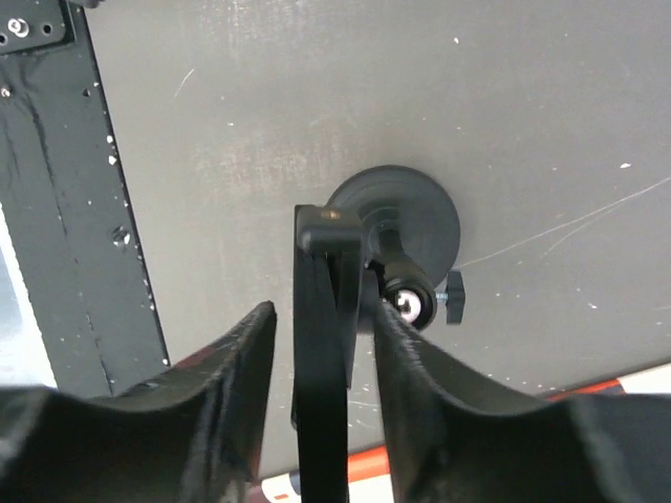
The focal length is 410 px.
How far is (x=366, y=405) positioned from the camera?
0.371m

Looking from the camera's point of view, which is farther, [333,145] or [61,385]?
[61,385]

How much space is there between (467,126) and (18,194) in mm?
383

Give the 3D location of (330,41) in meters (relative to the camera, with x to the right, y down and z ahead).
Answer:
(-0.003, -0.164, 0.313)

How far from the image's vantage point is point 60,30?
32.0 centimetres

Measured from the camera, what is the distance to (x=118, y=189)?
350 millimetres

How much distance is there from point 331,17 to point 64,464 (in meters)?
0.339

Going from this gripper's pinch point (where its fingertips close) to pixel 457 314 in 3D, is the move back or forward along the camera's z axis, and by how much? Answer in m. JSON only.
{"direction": "forward", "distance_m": 0.031}

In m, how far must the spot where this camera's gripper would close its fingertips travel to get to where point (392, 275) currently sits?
0.037

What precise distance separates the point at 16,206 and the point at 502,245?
418 mm

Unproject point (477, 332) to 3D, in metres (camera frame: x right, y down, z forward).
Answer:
(0.121, 0.066, 0.348)

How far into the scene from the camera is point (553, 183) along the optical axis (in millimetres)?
319

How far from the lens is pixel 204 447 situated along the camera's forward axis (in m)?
0.061

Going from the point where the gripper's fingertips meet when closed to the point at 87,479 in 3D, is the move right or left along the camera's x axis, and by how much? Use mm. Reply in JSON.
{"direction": "left", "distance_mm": 20}

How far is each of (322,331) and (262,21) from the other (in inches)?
11.24

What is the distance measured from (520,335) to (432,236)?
4.66 inches

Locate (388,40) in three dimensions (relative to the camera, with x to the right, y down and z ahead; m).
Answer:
(0.040, -0.162, 0.309)

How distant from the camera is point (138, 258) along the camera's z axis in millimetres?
362

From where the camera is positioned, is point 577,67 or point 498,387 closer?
point 498,387

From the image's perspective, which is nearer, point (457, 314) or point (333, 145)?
point (457, 314)

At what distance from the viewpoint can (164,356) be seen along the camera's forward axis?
37.9 centimetres

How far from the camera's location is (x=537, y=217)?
0.325 metres

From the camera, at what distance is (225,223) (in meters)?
0.349

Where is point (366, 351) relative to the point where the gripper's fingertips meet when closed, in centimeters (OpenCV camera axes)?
(3.1, 6.5, 21.2)

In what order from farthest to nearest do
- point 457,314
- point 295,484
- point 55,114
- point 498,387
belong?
1. point 295,484
2. point 55,114
3. point 457,314
4. point 498,387

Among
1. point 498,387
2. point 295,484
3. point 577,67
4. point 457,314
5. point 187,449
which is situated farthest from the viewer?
point 295,484

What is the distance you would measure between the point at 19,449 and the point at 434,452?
52 millimetres
